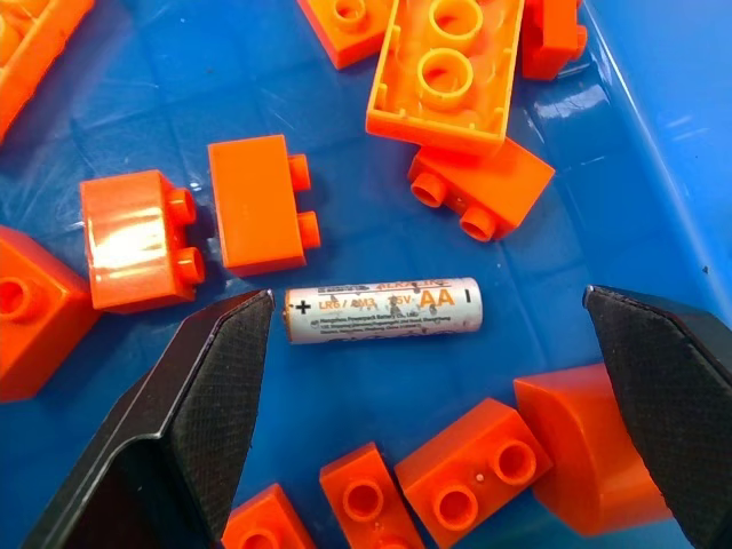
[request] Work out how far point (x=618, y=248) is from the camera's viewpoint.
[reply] 129mm
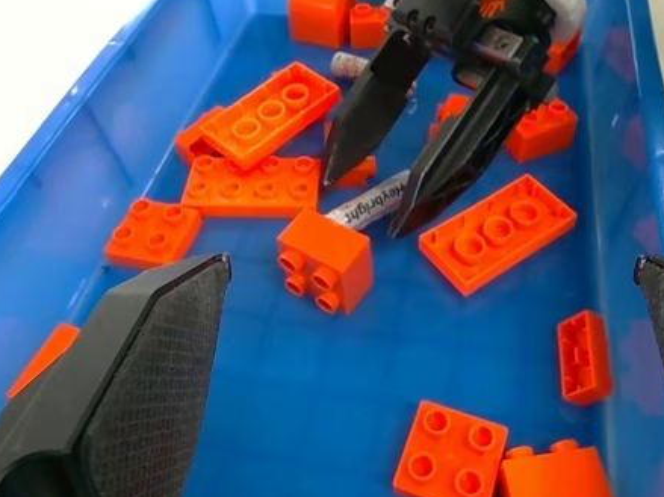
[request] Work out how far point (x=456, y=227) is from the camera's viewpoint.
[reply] 238mm
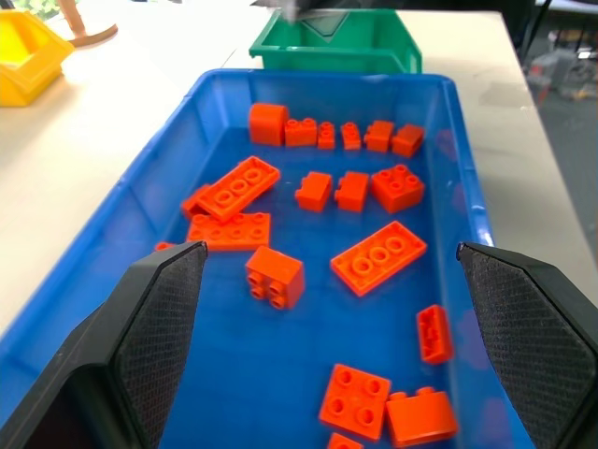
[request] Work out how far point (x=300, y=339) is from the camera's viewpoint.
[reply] 220mm
